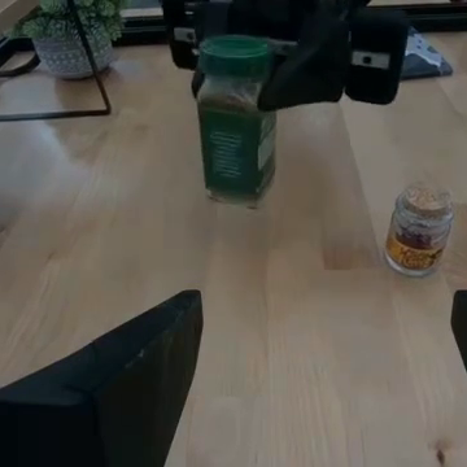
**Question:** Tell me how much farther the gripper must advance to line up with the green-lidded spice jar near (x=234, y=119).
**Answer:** To be level with the green-lidded spice jar near (x=234, y=119), the gripper must still advance 16.8 cm.

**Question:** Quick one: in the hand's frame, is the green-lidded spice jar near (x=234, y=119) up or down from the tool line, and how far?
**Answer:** The up/down offset of the green-lidded spice jar near (x=234, y=119) from the tool axis, in the tool frame, is 3.6 cm up.

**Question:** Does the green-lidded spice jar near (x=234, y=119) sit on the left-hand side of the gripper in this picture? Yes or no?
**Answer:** Yes.

